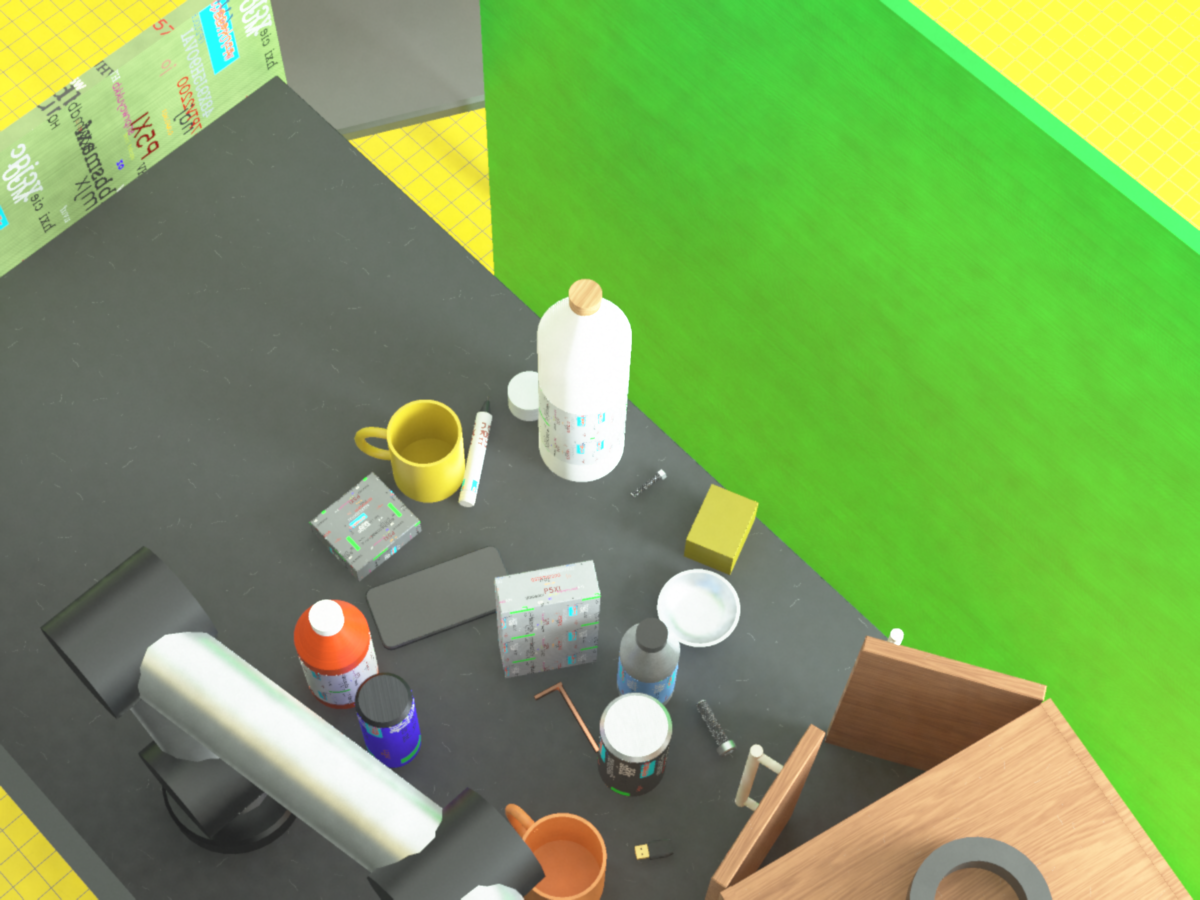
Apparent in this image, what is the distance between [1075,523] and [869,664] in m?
0.611

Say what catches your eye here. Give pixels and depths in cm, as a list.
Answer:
- bowl (699, 607): 199.1 cm
- can (388, 719): 179.9 cm

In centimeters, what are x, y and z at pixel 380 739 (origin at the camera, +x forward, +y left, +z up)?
(183.2, 20.2, -26.7)

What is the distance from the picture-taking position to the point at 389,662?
196.4cm

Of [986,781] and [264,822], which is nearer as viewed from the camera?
[986,781]

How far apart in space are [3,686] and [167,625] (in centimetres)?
35.8

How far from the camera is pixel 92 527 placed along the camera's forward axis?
201.9 centimetres

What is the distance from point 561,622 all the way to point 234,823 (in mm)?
359

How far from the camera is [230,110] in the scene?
2242 millimetres

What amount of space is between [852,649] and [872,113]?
539mm

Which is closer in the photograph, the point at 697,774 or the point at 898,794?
the point at 898,794

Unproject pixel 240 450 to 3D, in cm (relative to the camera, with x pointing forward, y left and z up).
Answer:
(206.0, 37.3, -0.1)

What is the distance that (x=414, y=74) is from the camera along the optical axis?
2819mm

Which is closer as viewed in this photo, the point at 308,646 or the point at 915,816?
the point at 915,816

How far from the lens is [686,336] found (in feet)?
8.939

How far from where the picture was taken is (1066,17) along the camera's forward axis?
3.460m

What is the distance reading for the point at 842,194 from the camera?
2.155m

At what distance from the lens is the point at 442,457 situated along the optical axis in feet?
6.749
